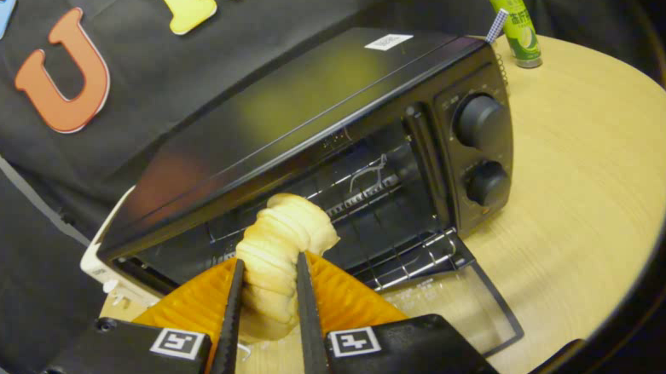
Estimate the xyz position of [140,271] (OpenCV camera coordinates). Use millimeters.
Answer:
(-149, 88, 174)

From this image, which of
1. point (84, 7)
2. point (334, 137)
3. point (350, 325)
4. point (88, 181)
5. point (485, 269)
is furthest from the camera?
point (88, 181)

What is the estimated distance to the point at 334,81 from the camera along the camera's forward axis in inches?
6.54

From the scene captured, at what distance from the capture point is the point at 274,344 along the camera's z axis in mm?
222

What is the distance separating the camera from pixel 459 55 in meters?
0.113

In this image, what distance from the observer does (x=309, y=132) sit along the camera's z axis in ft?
0.415

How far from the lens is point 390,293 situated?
22.7 centimetres

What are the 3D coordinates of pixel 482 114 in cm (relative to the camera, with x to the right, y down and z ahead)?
(8.2, -3.9, 12.5)

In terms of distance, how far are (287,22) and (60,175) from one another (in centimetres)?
72.5

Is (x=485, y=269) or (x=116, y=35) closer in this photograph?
(x=485, y=269)

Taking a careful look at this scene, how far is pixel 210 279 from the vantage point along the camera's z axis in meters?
0.110

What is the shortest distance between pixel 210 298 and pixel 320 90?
0.149 m

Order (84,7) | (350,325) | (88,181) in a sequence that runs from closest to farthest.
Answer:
(350,325)
(84,7)
(88,181)

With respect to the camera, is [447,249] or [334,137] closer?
[334,137]

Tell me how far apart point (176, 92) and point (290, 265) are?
19.50 inches

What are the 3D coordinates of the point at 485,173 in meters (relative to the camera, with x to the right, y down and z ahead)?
(0.104, -0.006, 0.164)

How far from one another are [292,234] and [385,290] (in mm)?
138

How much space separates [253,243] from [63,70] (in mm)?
674

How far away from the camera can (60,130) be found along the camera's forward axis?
396 millimetres

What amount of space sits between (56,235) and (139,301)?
603mm

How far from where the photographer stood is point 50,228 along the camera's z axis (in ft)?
1.518

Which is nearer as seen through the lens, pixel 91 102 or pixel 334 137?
pixel 334 137

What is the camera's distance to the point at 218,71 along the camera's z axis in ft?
1.470
